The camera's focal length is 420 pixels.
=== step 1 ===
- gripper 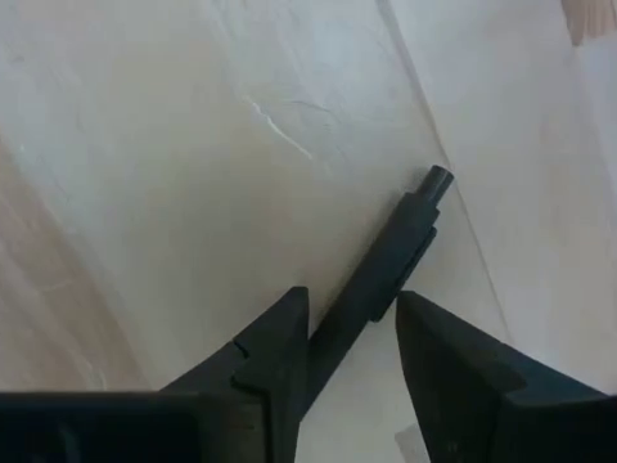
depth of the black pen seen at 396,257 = 3.8 inches
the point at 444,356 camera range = 2.9 inches
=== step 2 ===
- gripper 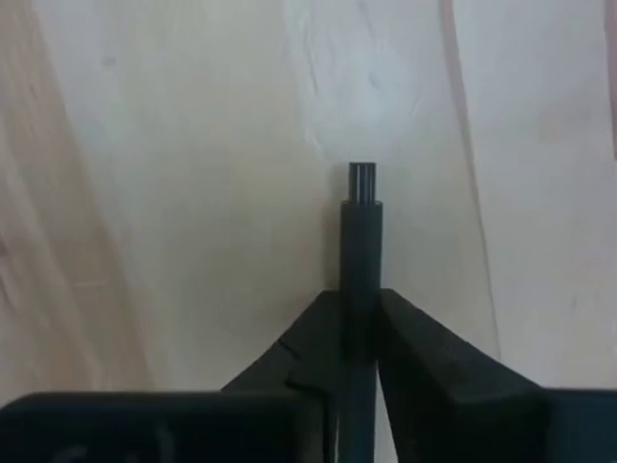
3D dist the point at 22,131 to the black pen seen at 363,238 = 2.8 inches
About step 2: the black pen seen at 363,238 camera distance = 3.7 inches
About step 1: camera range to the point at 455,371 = 2.8 inches
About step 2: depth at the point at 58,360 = 3.5 inches
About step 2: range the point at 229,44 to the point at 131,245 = 1.8 inches
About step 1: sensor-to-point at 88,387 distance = 3.6 inches
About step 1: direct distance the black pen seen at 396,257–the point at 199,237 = 1.7 inches
